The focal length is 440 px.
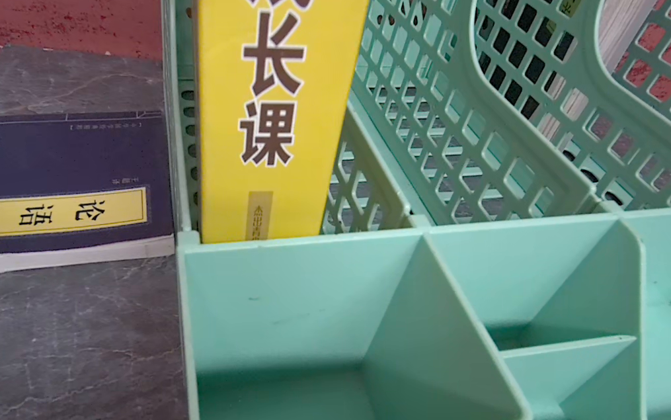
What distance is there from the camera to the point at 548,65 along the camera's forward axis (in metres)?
0.315

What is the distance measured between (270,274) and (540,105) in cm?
24.9

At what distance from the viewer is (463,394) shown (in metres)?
0.139

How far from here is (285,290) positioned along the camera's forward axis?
6.06 inches

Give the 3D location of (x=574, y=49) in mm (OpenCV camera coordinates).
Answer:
(136, -88, 298)

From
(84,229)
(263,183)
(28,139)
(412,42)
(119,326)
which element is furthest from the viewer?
(412,42)

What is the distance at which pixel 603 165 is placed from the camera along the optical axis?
0.288 meters

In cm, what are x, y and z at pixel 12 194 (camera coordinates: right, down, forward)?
(-18.5, -0.9, 22.7)

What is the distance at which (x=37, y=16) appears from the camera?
0.369 meters

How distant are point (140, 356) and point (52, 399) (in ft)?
0.130

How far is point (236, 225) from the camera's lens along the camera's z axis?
13.5 cm

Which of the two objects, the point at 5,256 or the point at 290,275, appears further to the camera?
the point at 5,256

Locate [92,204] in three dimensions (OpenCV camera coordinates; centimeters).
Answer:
(-14.0, -0.3, 23.6)

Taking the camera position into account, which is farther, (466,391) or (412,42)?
(412,42)

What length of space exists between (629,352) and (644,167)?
0.418 ft

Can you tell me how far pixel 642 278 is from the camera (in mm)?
181

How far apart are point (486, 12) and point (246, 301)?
0.301 metres

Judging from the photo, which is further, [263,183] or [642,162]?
[642,162]

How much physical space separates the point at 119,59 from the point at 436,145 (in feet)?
0.926

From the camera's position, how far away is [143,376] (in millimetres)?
186

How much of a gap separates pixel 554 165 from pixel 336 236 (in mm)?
113

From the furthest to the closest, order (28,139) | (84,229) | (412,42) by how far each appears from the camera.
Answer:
(412,42)
(28,139)
(84,229)

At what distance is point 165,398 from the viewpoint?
0.599 ft
